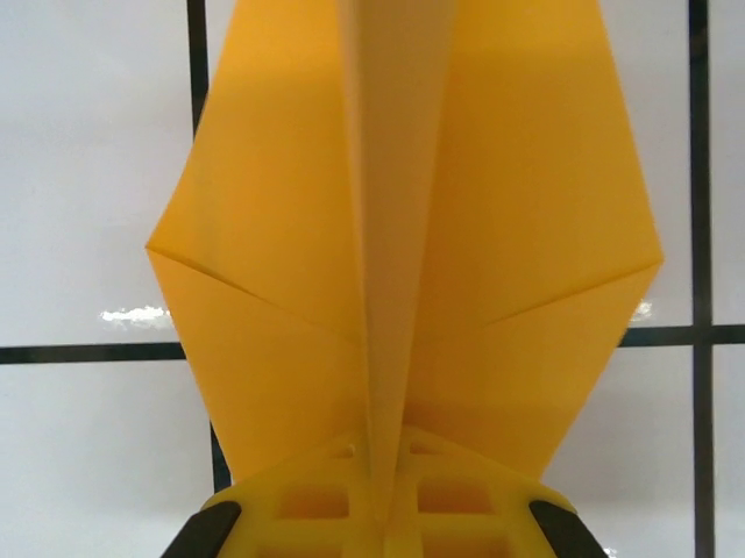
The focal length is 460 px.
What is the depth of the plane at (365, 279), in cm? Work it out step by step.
True size ≈ 9.8 cm
Edge pixels: (158, 279), (652, 279)
Size in the image = 652 - 158 = 494 px
Distance = focal length * true size / size in the image = 460 * 9.8 / 494 = 9.1 cm
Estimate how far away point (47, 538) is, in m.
0.10
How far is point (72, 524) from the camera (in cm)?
10.2
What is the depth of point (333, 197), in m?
0.09
